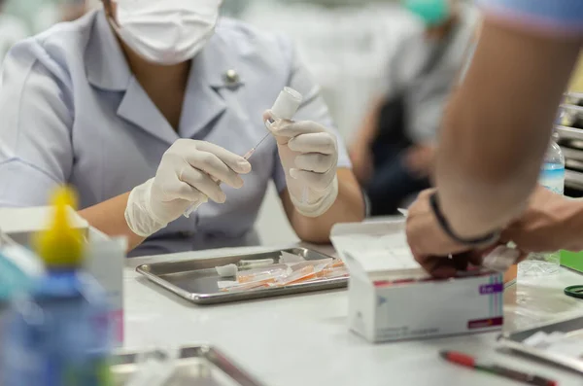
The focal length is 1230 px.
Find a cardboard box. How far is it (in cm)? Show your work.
Pixel: (409, 289)
Edges: (331, 238), (500, 328)
Size in the image = √((500 - 331)² + (328 - 238)²) = 191 px
Actual size ≈ 18.8 cm
Distance from the camera = focal length · actual size / size in the image = 1230 · 18.8 / 191 = 121.1 cm
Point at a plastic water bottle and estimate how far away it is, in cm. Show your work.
Pixel: (555, 186)
Edges: (537, 275), (555, 131)
Size in the image = √((555 - 537)² + (275 - 131)²) = 145 px
Actual size ≈ 16.9 cm
Distance from the camera = focal length · actual size / size in the image = 1230 · 16.9 / 145 = 143.4 cm
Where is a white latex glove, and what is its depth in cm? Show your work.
Pixel: (183, 184)
Edges: (125, 220), (232, 153)
Size in the image = √((232 - 125)² + (220 - 153)²) = 126 px
Actual size ≈ 14.7 cm
Distance from the camera = focal length · actual size / size in the image = 1230 · 14.7 / 126 = 143.5 cm
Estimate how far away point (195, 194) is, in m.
1.44
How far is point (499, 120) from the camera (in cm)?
101.8
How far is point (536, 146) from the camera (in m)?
1.03
